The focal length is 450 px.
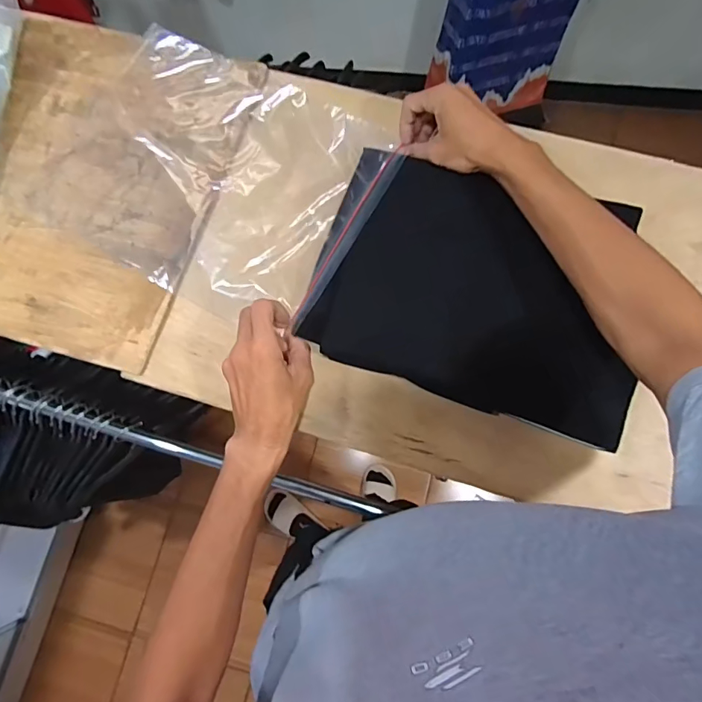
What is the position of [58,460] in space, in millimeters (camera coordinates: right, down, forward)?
(-496, 186, 755)

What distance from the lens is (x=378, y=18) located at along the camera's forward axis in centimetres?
146.5

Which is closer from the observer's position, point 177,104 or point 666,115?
point 177,104

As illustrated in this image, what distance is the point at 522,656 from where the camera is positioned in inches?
8.81

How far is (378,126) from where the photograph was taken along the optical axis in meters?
0.54

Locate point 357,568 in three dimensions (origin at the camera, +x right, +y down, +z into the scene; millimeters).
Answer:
(6, 222, 455)

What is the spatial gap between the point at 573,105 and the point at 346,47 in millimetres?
866

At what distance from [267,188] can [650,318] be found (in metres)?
0.42

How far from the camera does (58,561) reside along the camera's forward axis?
1324 millimetres

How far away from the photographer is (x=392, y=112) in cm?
55.6

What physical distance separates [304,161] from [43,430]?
0.62 m

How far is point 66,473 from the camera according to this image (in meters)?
0.76

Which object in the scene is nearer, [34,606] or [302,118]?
[302,118]

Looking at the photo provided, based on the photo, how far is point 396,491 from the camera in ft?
4.54

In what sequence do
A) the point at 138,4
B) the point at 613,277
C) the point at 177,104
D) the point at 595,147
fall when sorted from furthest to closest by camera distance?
1. the point at 138,4
2. the point at 177,104
3. the point at 595,147
4. the point at 613,277

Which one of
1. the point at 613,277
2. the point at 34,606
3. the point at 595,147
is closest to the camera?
the point at 613,277

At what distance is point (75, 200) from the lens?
1.783 feet

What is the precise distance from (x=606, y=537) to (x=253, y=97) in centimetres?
58.9

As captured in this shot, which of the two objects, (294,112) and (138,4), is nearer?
(294,112)

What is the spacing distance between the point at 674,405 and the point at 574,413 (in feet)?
0.48

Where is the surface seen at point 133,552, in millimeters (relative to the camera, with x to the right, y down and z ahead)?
(-700, 648, 1431)

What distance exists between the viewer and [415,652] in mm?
268

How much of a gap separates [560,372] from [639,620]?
282 millimetres
